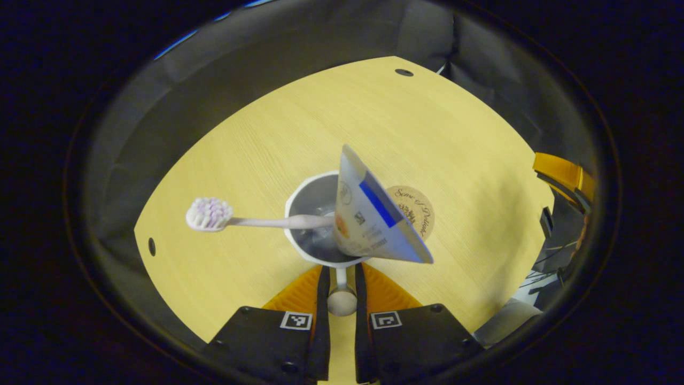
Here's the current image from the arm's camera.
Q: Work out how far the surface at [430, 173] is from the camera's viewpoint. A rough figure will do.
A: 209 mm
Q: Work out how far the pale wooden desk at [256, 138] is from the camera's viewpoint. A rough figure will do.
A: 258 mm
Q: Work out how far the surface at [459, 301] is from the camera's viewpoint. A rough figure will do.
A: 145 mm
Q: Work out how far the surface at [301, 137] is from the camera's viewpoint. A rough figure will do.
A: 247 mm
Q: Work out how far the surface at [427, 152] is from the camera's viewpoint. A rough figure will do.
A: 222 mm
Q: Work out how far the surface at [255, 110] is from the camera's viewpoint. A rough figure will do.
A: 295 mm
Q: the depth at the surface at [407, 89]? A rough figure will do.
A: 293 mm
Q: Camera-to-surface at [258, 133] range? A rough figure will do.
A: 263 mm
